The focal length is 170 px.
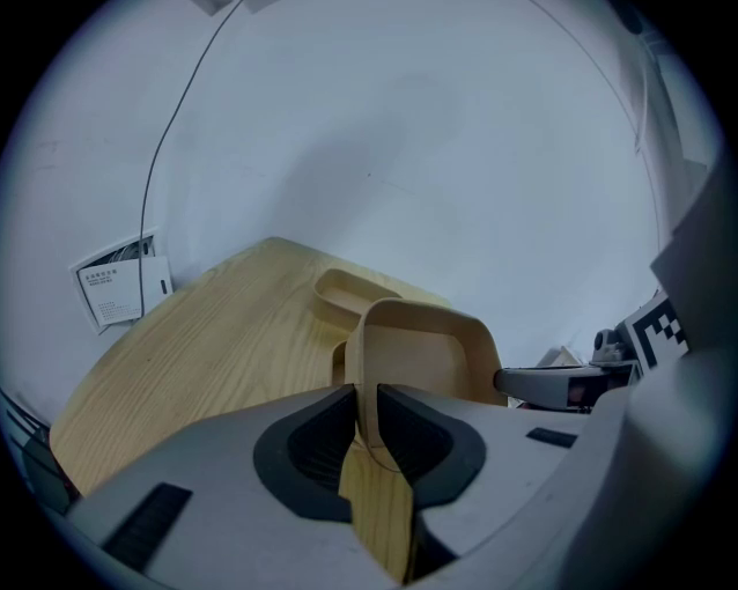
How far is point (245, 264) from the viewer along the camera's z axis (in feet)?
1.002

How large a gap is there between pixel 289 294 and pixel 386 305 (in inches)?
8.13

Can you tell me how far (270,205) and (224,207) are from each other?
16.2 centimetres

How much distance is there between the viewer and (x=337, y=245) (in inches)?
18.92

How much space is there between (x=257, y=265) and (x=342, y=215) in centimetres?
25.1

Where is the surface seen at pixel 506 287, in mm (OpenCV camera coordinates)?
(495, -28, 537)

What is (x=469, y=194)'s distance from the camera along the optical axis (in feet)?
1.324

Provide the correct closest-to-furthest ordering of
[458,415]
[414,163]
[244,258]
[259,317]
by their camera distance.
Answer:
[458,415] < [259,317] < [244,258] < [414,163]

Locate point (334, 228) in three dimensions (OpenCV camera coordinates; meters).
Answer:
(-0.093, -0.183, 0.457)

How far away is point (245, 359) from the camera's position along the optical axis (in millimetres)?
166

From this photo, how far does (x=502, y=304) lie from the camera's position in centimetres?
57.3

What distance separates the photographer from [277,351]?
0.193m

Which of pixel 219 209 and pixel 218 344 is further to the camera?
pixel 219 209

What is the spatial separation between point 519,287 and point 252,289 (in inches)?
31.85

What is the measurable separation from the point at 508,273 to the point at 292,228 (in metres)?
0.714

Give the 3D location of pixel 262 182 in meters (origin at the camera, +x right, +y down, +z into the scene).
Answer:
(-0.293, -0.311, 0.386)

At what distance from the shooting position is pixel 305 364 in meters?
0.194

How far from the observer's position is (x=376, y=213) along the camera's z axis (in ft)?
1.437

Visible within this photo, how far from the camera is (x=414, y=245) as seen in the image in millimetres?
479

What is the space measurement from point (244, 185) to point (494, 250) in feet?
2.536

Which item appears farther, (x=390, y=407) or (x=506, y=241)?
(x=506, y=241)

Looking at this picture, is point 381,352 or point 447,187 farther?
point 447,187

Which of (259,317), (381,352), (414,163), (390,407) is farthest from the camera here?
(414,163)
